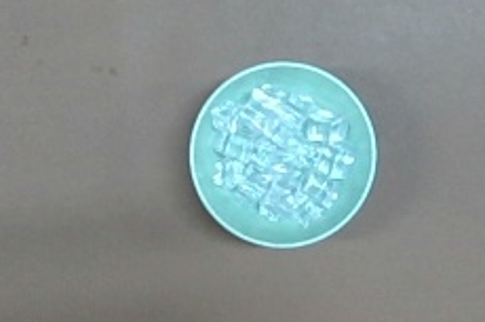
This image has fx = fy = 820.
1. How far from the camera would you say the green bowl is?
Close to 613 mm.
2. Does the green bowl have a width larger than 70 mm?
Yep.
